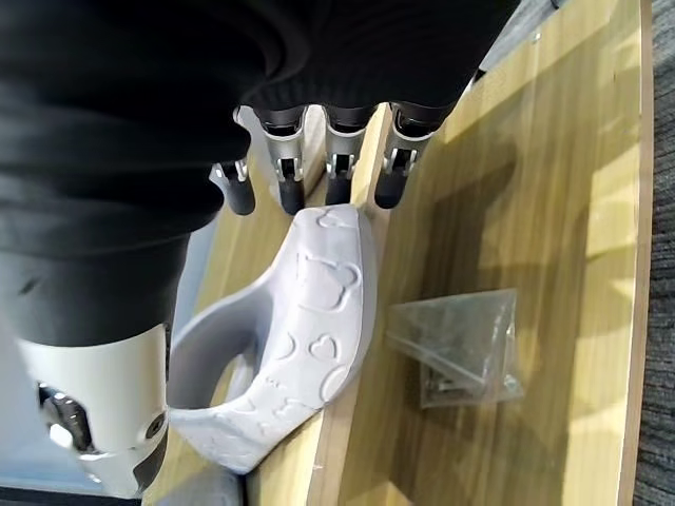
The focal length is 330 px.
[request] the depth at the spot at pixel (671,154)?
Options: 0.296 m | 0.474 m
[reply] 0.296 m
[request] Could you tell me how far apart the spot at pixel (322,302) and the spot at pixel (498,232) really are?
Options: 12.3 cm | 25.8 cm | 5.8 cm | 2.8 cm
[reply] 25.8 cm
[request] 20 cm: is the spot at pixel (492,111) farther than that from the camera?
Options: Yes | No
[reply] Yes
